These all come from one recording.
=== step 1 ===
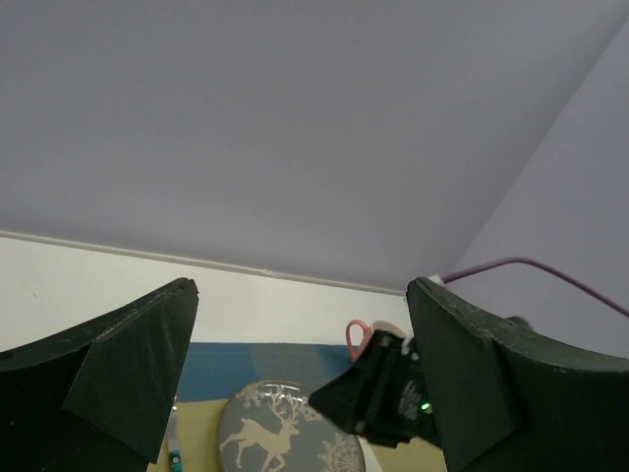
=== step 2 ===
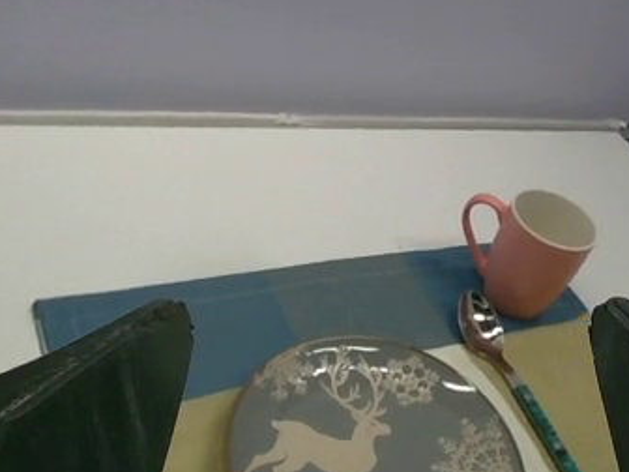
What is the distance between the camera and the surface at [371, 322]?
Roughly 62 cm.
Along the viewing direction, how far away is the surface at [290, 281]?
Roughly 63 cm.
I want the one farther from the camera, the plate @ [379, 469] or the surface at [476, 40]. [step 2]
The surface at [476, 40].
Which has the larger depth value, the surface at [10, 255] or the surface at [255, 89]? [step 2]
The surface at [255, 89].
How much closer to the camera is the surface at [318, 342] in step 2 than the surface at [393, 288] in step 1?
52 cm.
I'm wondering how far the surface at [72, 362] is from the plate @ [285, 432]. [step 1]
Roughly 52 cm.
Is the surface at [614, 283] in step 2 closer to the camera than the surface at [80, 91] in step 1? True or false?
False.
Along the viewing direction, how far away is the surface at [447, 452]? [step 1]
Roughly 11 cm.
